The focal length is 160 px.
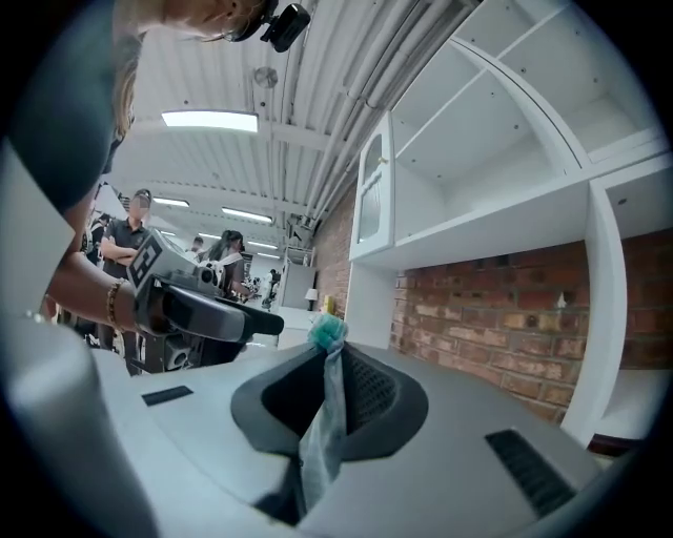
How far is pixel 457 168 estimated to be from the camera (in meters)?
0.42

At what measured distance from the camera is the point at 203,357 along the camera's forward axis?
140 mm

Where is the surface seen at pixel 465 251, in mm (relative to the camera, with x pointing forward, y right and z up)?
(347, 337, 36)

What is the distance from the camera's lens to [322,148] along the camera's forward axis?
165.8cm

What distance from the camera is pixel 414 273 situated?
716mm

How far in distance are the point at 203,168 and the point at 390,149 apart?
354.7 cm

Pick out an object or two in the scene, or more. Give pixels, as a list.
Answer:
- pouch (323, 420)

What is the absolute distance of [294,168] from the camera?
2.34 metres

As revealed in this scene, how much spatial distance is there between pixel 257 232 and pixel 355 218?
13.627ft

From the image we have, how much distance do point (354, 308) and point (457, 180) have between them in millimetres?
651

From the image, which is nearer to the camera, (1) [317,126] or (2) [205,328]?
(2) [205,328]

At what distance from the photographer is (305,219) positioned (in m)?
3.37

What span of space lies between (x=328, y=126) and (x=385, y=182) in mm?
1751

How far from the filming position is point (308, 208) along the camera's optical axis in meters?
2.81

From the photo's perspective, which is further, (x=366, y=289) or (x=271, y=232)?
(x=271, y=232)

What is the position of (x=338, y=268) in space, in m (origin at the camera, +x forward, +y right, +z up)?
(1.871, 0.024, -0.034)

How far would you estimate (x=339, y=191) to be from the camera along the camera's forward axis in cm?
226.5

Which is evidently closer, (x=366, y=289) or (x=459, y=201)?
(x=459, y=201)
